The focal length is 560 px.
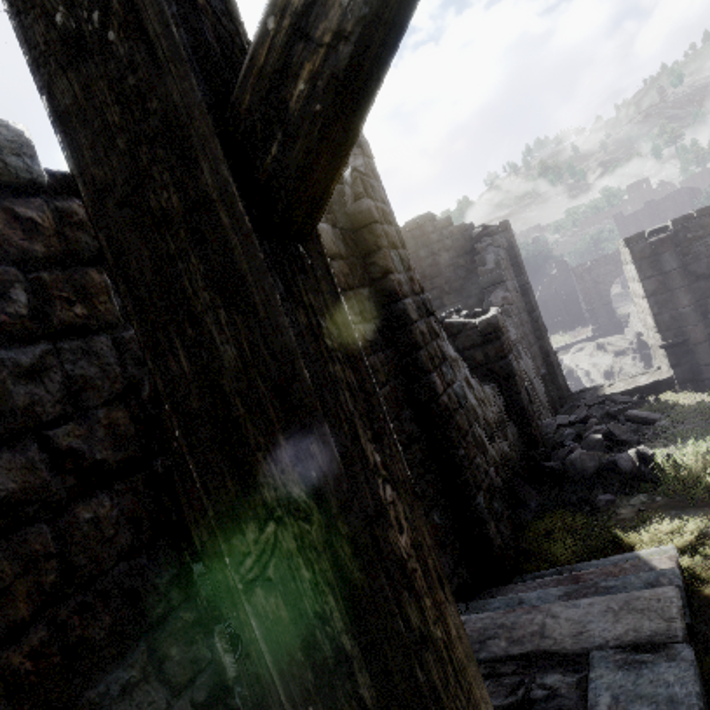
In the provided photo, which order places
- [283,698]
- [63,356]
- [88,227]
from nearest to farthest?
[283,698] < [63,356] < [88,227]

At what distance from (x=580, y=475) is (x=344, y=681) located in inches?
422

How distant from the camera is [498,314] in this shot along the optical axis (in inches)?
507

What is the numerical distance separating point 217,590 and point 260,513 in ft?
11.1

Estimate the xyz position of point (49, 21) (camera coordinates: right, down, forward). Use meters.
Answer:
(-0.50, -0.54, 0.91)

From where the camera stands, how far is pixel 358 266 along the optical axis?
7425mm

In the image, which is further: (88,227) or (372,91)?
(88,227)

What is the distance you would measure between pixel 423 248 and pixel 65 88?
2262 cm

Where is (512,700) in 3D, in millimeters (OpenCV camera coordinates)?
(1260, 2789, 4425)

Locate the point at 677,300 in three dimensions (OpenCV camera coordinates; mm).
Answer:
(10447, -1706, 18758)

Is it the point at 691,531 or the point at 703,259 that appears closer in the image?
the point at 691,531

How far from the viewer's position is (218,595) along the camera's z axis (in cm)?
387

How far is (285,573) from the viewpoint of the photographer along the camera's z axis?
3.00 feet

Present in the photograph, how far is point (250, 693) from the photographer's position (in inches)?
152

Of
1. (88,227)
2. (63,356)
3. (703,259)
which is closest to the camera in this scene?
(63,356)

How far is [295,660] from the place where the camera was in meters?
0.93

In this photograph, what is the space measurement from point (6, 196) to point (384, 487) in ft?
9.54

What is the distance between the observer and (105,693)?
258cm

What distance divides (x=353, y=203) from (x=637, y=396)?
51.0ft

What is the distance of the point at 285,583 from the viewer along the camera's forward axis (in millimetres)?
917

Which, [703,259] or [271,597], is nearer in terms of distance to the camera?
[271,597]

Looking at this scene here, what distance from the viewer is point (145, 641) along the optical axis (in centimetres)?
287

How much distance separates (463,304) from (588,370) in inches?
923
